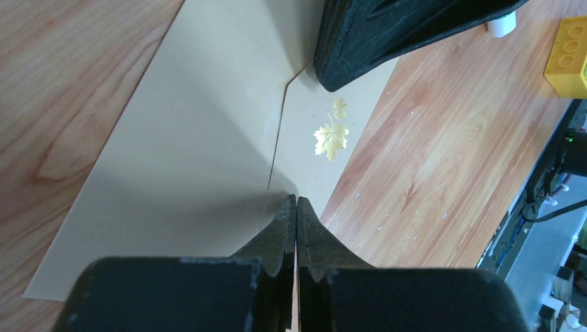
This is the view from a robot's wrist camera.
For the fingertips to be even with the yellow studded block, the arm must advance 21 cm.
The envelope is located 5 cm from the end effector's fingertips.
Centering the tool tip on the yellow studded block calls for a sideways translation of 29 cm right.
